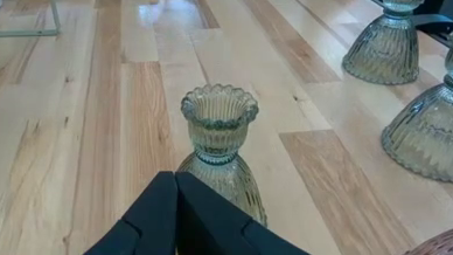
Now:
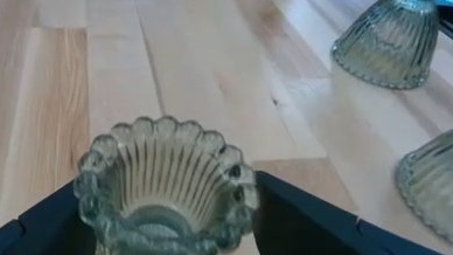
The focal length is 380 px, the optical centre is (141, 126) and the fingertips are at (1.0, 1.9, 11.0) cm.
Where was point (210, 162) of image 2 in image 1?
[240, 102]
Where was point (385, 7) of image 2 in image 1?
[377, 27]
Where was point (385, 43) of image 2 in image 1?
[382, 53]
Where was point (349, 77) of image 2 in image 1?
[355, 80]
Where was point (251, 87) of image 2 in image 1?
[278, 90]
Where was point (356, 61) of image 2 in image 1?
[361, 68]
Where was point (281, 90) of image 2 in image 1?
[301, 91]
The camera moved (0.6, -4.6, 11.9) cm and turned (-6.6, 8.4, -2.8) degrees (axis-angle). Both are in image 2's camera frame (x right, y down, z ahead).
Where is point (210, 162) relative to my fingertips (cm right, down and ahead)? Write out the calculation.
Same point in image 1: (240, 102)
Lens distortion: small
Without the rotation = (240, 102) rotated by (6.6, -8.4, 2.8) degrees = (185, 62)
Disparity in y = 62 - 162 = -100 px
Pixels from centre = 62 - 126 = -64 px
Depth = (focal length * move down - pixels from centre * move ahead) / disparity = (380 * (-4.6) - (-64) * 11.9) / (-100) = (-1748 - (-761.6)) / (-100) = -986.4 / (-100) = 9.9 cm
Right of the camera = (x - centre x) * depth / focal length = (210 - 141) * 9.9 / 380 = 1.8 cm
Down from the camera = (y - centre y) * depth / focal length = (162 - 126) * 9.9 / 380 = 0.9 cm
Offset = (right, down, depth) - fingertips = (1.8, 0.9, 9.9) - (1.0, 1.9, 11.0) = (0.8, -1.0, -1.1) cm
Between the fingers? maybe
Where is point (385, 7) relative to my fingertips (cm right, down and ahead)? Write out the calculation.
Same point in image 1: (377, 27)
Lens distortion: small
Without the rotation = (377, 27) rotated by (6.6, -8.4, 2.8) degrees = (317, -2)
Disparity in x = 317 - 385 = -68 px
Pixels from centre = 317 - 141 = 176 px
Depth = (focal length * move right - pixels from centre * move ahead) / disparity = (380 * 0.6 - 176 * 11.9) / (-68) = (228 - 2094.4) / (-68) = -1866.4 / (-68) = 27.4 cm
Right of the camera: about 17.9 cm
Down from the camera: about -8.7 cm
Offset = (right, down, depth) - fingertips = (17.9, -8.7, 27.4) - (1.0, 1.9, 11.0) = (16.9, -10.6, 16.4) cm
Between the fingers? no
